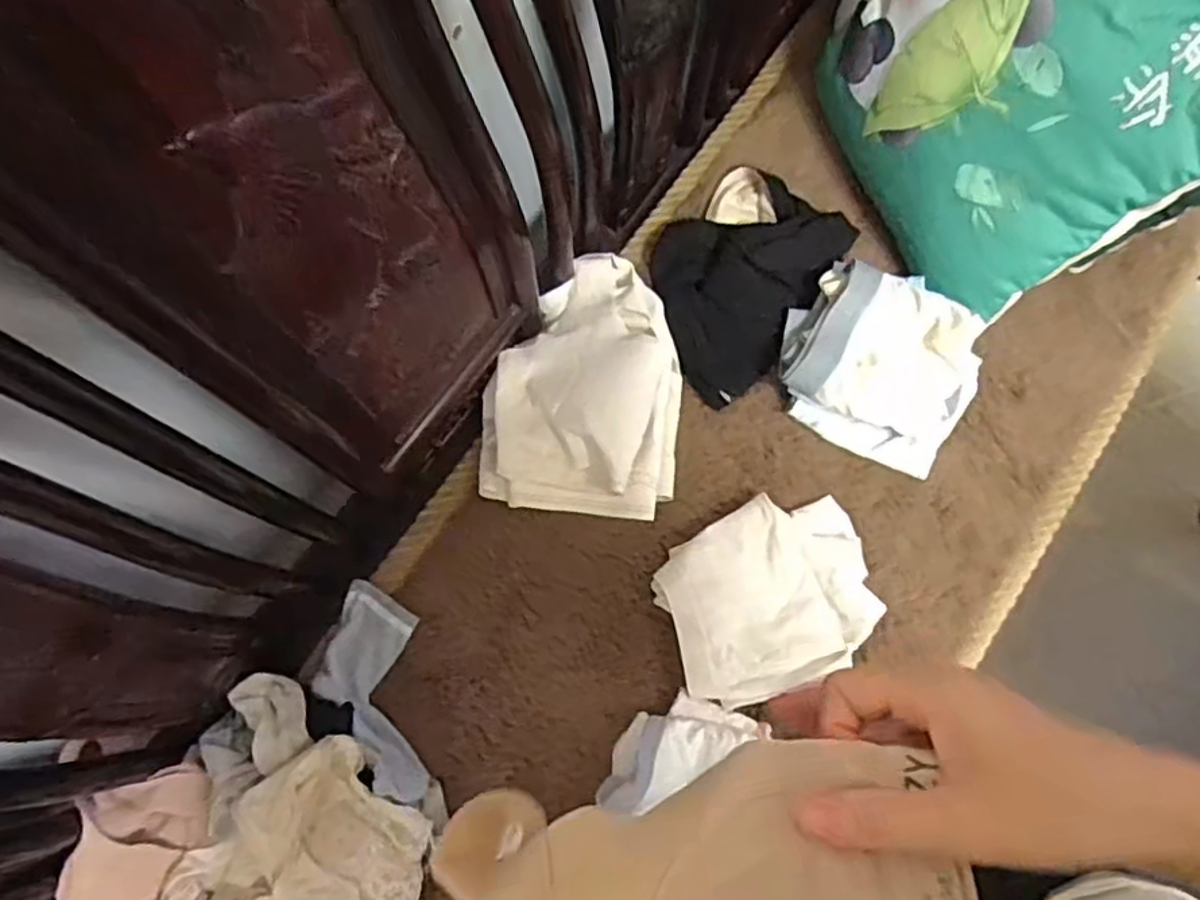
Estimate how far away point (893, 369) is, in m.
0.716
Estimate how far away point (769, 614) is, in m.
0.680
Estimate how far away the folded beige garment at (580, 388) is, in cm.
73.1
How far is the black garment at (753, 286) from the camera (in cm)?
78.2
